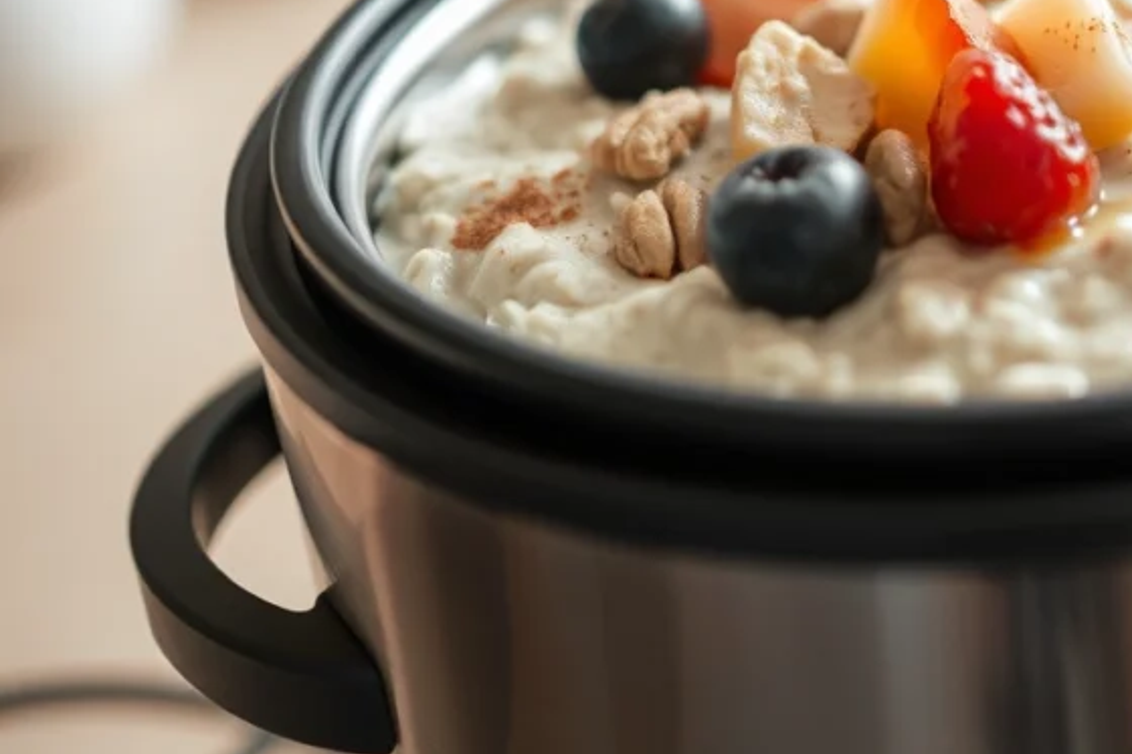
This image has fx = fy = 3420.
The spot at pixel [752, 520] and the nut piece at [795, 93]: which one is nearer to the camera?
The spot at pixel [752, 520].

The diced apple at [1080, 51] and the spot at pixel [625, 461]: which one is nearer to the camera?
The spot at pixel [625, 461].

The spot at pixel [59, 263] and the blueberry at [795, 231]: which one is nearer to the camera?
The blueberry at [795, 231].

